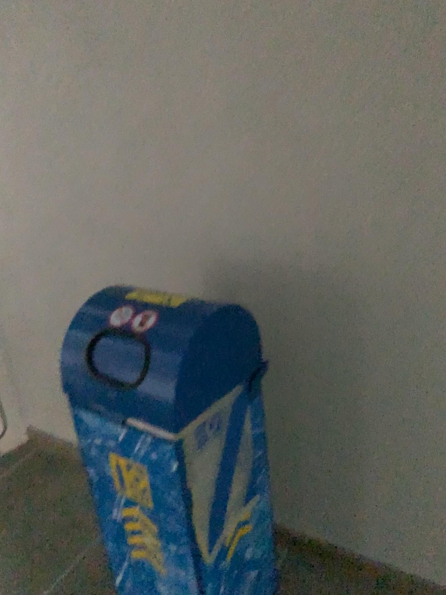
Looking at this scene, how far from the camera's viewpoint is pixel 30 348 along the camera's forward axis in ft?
7.68

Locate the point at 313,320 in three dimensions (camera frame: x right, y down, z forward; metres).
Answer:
(0.27, 0.09, 1.47)

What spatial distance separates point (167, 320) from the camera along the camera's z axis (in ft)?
3.71

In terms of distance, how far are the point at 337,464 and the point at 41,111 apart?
1549 millimetres

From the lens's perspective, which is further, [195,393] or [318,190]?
[318,190]

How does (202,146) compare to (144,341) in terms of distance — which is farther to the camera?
(202,146)

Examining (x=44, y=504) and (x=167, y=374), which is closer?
(x=167, y=374)

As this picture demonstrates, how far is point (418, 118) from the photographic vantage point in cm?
112

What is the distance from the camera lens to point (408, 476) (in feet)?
4.88

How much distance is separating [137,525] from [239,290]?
0.73 metres

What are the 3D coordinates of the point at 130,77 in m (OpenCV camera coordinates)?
(-0.27, -0.63, 1.48)

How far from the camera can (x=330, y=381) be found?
151 centimetres

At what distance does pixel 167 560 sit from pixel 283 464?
551 millimetres

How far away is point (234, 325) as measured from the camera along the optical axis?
122 centimetres

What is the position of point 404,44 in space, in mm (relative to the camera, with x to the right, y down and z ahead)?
(395, -535, 1086)

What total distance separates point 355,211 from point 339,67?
344mm

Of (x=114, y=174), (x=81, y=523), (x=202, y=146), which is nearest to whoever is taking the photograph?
(x=202, y=146)

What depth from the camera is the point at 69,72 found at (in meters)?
1.60

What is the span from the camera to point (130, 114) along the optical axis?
60.3 inches

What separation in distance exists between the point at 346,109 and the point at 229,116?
1.06 feet

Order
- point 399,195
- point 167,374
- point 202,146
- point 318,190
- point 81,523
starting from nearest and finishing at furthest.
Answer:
point 167,374 → point 399,195 → point 318,190 → point 202,146 → point 81,523

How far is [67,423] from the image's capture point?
7.80ft

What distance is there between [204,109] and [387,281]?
0.69 meters
